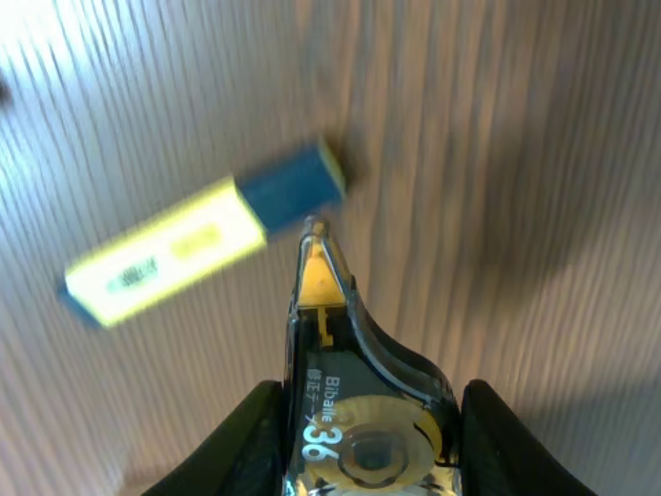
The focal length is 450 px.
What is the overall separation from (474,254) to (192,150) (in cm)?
12.3

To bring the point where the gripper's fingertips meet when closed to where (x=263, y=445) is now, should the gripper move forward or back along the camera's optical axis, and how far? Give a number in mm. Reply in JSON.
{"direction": "back", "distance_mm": 20}

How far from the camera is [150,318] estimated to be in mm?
200

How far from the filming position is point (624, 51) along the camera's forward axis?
15.8 centimetres

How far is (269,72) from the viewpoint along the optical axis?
157mm

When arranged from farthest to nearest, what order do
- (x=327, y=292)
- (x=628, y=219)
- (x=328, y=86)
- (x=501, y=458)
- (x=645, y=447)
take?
1. (x=645, y=447)
2. (x=628, y=219)
3. (x=328, y=86)
4. (x=327, y=292)
5. (x=501, y=458)

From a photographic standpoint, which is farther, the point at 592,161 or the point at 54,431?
the point at 54,431

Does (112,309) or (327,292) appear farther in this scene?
(112,309)

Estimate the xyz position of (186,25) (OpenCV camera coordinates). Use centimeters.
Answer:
(-4.6, -7.2, 14.9)

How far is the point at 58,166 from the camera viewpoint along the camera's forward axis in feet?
0.550

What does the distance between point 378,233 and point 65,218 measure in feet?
0.395

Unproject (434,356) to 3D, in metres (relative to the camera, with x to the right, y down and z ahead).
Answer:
(0.052, 0.054, 0.220)

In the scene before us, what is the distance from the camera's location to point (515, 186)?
0.594 feet

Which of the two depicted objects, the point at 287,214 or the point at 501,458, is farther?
the point at 287,214

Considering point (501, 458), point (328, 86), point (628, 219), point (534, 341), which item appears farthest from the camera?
point (534, 341)

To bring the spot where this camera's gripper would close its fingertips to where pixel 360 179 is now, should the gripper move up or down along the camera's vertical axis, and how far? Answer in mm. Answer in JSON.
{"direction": "up", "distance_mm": 61}

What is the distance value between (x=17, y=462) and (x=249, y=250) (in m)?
0.167

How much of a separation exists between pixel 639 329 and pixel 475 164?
0.453 feet

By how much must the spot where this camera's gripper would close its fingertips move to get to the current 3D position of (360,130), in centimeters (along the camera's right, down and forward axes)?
(0.4, -7.8, 7.2)

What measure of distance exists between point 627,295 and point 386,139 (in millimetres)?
149

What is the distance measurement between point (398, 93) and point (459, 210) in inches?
2.16

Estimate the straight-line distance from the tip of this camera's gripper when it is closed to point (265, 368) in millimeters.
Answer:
129

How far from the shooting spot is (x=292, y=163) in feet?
0.512

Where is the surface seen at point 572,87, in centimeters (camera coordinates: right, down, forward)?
(9.3, -6.2, 16.4)

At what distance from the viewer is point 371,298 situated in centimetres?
20.1

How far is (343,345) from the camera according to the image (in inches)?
3.26

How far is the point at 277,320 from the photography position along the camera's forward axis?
204mm
